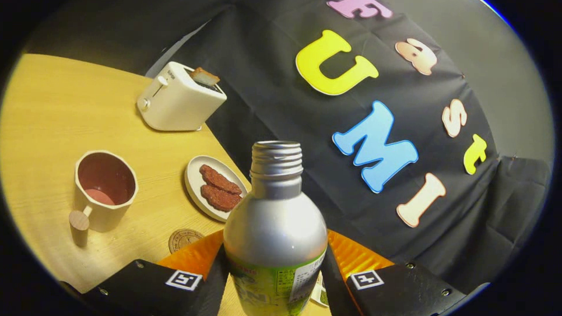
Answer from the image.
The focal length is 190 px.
Depth estimate for the bottle at [275, 241], please.
A) 8.6 cm B) 4.6 cm
Answer: A
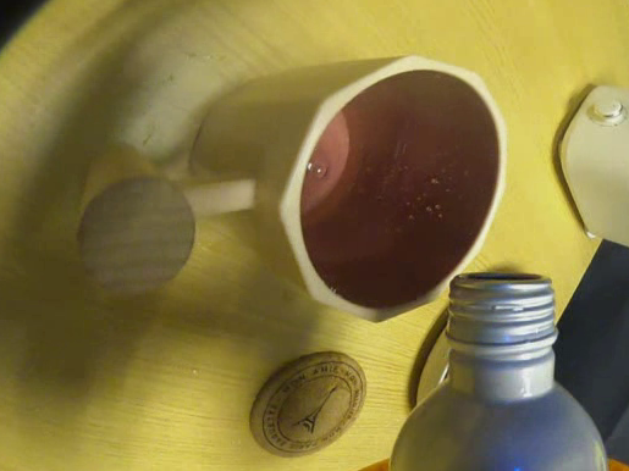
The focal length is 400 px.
Depth estimate for the small round cork coaster at [308, 403], please.
A) 56.7 cm B) 89.5 cm C) 35.9 cm D) 22.7 cm
Answer: D
